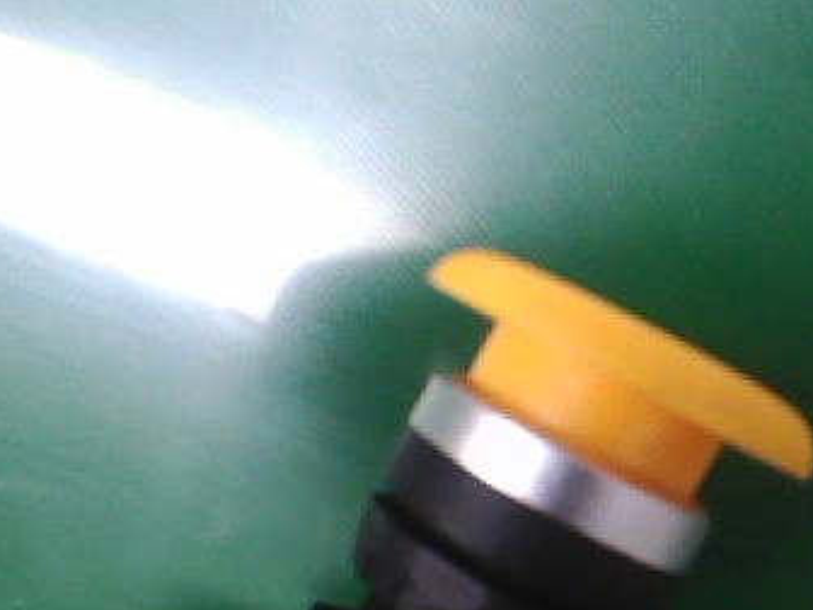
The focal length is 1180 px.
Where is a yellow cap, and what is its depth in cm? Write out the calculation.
Pixel: (630, 395)
Endpoints: (580, 454), (646, 322)
Size in the image = sqrt((646 - 580)^2 + (454 - 322)^2) = 148 px
True size ≈ 1.2 cm
Depth = focal length * true size / size in the image = 1180 * 1.2 / 148 = 9.6 cm
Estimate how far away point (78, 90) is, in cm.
13.6
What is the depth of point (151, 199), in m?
0.137
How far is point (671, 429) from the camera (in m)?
0.103
